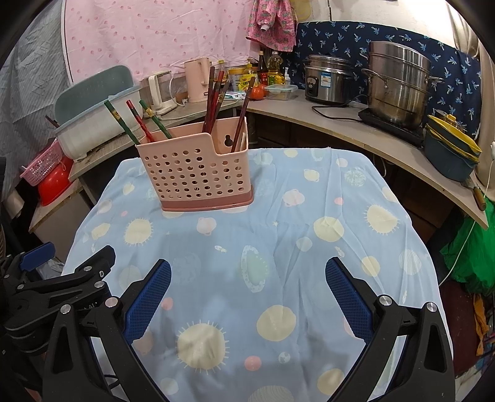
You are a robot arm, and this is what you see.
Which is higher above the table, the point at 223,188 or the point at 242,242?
the point at 223,188
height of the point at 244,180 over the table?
4.4 centimeters
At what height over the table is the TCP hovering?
12.1 centimeters
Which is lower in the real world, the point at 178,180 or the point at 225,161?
the point at 178,180
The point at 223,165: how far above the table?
8.1 centimeters
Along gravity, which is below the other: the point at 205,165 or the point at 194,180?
the point at 194,180
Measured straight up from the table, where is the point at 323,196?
0.0 centimeters
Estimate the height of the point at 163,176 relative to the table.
7.3 centimeters
